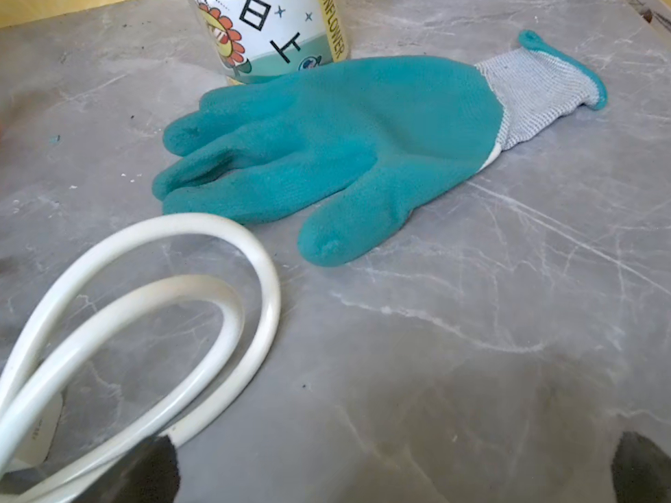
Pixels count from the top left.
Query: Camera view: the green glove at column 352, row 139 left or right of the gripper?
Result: left
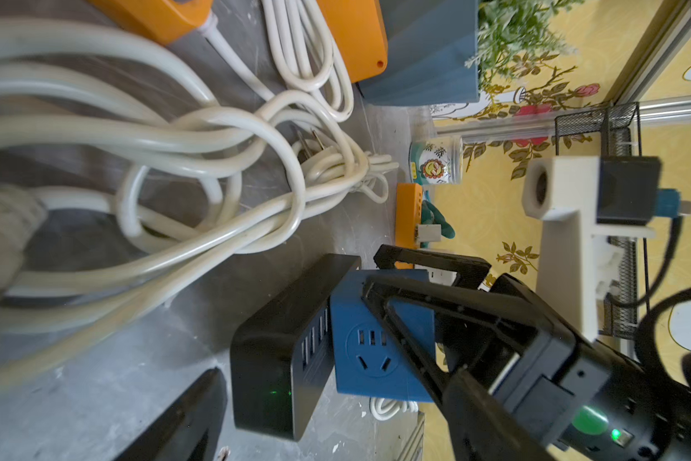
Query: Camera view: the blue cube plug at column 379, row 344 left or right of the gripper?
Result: right
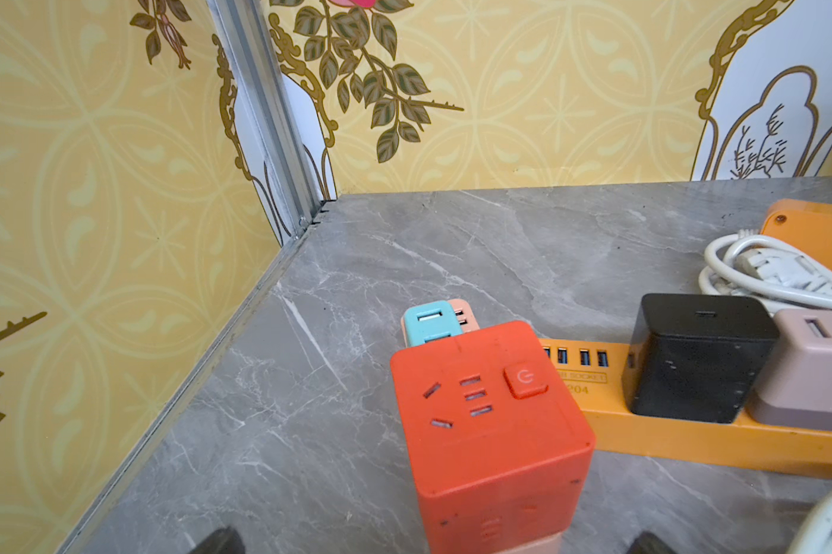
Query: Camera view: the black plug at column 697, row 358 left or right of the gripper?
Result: right
